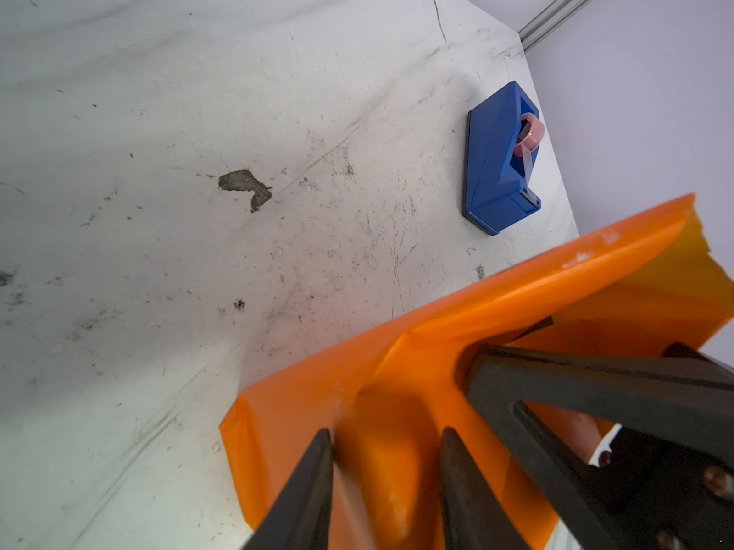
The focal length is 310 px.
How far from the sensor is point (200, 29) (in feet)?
0.70

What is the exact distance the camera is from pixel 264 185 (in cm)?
21.8

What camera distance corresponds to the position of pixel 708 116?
0.44 m

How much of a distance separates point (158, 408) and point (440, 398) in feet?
0.48

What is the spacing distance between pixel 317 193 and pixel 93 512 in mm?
200

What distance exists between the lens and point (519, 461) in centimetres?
9.7

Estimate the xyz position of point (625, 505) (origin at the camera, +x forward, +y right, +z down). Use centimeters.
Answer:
(9.4, 8.2, 6.8)

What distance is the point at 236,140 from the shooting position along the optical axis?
213mm

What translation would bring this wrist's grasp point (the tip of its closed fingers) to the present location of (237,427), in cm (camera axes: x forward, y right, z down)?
(7.8, -7.4, 2.7)

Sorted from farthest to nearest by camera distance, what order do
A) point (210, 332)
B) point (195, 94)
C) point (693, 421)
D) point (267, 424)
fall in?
point (195, 94) → point (210, 332) → point (267, 424) → point (693, 421)

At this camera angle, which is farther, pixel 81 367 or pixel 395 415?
pixel 81 367

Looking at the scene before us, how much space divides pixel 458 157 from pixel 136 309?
0.34 m

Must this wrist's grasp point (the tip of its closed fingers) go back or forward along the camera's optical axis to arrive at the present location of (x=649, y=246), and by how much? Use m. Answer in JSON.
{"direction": "back", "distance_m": 0.017}

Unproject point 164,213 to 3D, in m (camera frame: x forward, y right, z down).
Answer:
(0.182, -0.112, -0.032)

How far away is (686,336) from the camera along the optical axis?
118 mm

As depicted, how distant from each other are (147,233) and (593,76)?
720mm

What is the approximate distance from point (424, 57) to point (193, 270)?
344 mm

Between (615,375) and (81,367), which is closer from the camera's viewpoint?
(615,375)

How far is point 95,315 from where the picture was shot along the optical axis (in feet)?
0.52

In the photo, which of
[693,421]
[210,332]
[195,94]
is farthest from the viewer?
[195,94]

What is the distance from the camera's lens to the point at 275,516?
66 millimetres

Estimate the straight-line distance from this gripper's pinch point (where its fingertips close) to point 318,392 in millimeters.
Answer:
27

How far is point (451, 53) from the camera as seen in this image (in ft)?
1.32

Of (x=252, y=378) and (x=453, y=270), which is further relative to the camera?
(x=453, y=270)

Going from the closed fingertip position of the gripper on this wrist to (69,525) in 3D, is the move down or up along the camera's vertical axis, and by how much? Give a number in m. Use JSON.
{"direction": "down", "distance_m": 0.048}

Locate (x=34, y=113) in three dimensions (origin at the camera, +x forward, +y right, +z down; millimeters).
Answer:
(159, -159, -73)

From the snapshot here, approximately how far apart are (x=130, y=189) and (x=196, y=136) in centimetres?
4.9
